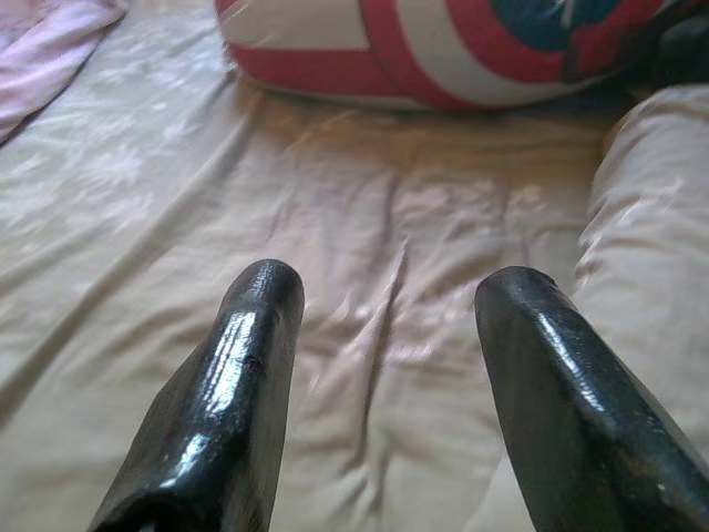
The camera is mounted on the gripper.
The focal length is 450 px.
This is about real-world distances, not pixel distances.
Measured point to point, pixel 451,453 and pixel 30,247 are 18 in apart.
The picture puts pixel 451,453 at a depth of 13 in.
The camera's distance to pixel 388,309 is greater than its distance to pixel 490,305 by 12 in.
